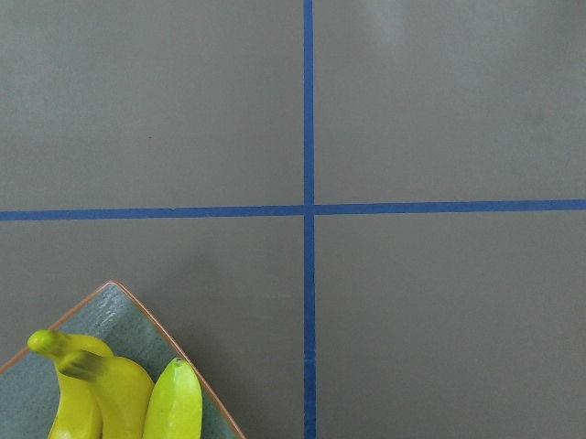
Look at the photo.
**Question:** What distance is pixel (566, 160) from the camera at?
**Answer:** about 15.8 in

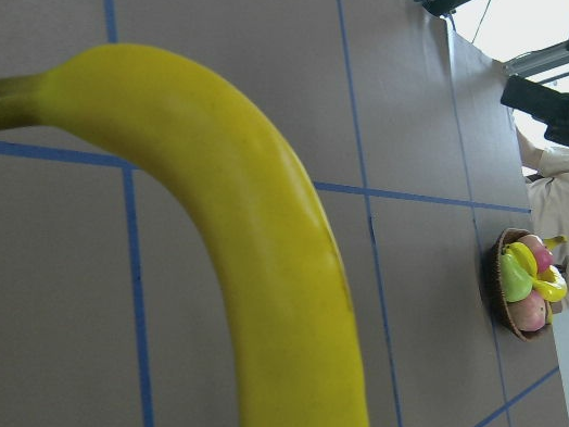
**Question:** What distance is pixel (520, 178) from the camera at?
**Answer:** about 51.7 in

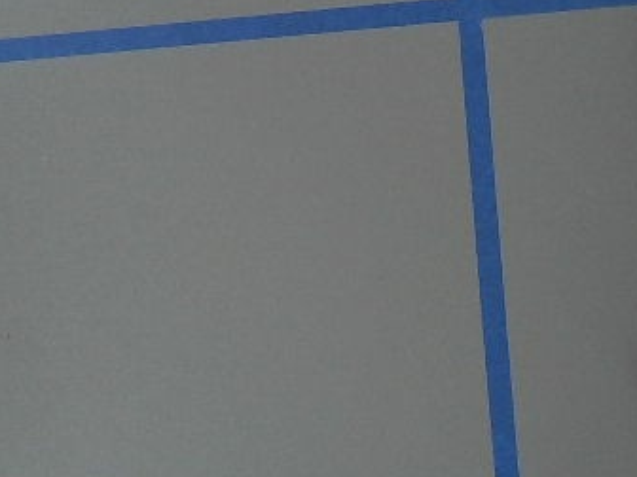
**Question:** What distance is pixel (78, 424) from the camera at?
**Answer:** about 15.0 in

